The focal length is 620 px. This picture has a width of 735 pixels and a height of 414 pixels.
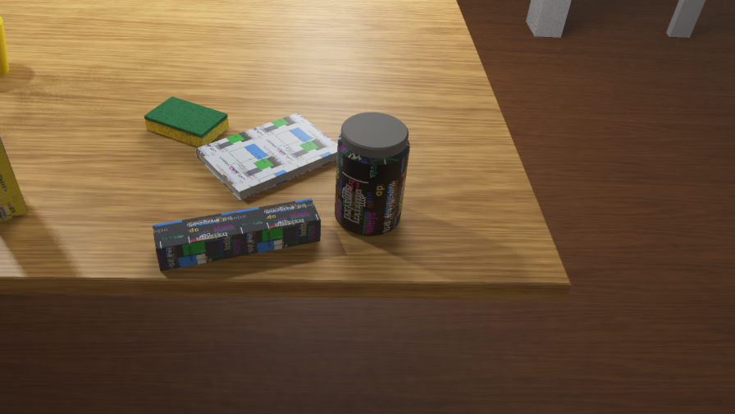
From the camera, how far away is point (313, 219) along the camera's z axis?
2.456 ft

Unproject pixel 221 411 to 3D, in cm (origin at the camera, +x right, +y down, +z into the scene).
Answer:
(-33.9, 47.3, 142.9)

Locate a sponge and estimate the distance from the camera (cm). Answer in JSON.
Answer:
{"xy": [186, 121], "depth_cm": 91.3}

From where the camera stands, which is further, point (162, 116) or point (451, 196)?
point (162, 116)

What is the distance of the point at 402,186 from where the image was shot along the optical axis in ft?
2.480

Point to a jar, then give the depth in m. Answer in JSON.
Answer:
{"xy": [371, 173], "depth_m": 0.715}

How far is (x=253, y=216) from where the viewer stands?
746 mm

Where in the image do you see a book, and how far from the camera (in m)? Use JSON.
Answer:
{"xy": [267, 155], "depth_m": 0.879}

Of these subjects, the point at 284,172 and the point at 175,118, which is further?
the point at 175,118

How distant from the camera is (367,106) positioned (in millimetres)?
1031

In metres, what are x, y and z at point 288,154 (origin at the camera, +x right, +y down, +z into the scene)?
(-0.113, -0.076, 0.886)

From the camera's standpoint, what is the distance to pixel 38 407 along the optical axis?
1408mm

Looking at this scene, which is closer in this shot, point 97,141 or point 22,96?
point 97,141

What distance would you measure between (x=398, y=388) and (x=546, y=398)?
365 millimetres

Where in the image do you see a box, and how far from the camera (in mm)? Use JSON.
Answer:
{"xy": [235, 233], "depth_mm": 721}

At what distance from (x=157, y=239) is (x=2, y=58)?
547mm

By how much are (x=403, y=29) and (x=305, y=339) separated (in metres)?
0.816

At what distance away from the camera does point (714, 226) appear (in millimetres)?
2074

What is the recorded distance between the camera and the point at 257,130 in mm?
927

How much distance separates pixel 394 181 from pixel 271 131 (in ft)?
0.903

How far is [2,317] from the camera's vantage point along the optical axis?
5.223 ft
